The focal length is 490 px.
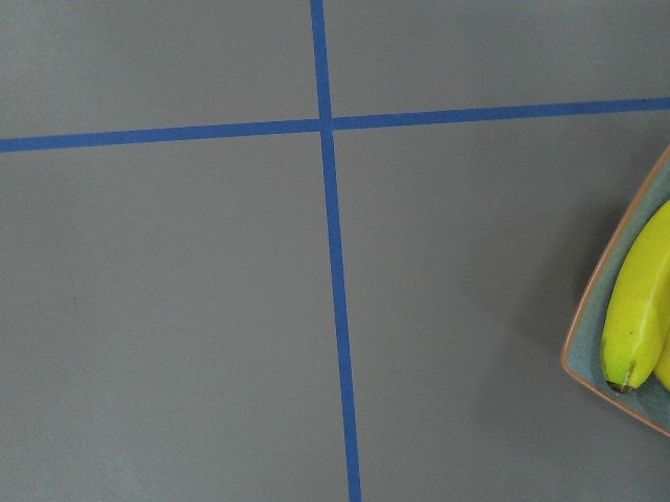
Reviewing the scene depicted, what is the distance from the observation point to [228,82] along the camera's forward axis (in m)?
0.38

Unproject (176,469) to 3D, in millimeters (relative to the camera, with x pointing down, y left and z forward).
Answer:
(174, 127, 390)

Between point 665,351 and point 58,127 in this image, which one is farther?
point 58,127

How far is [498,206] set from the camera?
399 mm

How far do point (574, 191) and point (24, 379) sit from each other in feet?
1.53

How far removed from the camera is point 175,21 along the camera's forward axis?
378 mm

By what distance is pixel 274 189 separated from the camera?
38.7 cm

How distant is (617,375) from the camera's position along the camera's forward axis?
335 mm

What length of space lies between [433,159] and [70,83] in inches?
11.45

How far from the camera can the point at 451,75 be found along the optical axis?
39.3 centimetres

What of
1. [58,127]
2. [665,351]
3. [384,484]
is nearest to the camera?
[665,351]

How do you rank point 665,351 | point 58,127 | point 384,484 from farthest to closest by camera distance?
1. point 384,484
2. point 58,127
3. point 665,351

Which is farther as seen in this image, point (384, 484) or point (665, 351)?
point (384, 484)

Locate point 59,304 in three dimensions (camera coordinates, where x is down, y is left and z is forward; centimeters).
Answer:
(4.1, 21.6, 38.0)

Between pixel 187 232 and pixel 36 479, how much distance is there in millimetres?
231

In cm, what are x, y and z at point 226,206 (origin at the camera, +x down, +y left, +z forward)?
(-3.7, 8.6, 38.5)

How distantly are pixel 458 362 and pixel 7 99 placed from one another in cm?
41.1

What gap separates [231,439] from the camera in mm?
392

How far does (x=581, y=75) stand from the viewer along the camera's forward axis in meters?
0.40

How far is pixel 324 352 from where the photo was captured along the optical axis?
39.4 cm

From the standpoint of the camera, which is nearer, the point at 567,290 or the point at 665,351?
the point at 665,351

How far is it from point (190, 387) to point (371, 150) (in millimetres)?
239

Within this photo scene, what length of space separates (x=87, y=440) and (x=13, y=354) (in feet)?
0.29
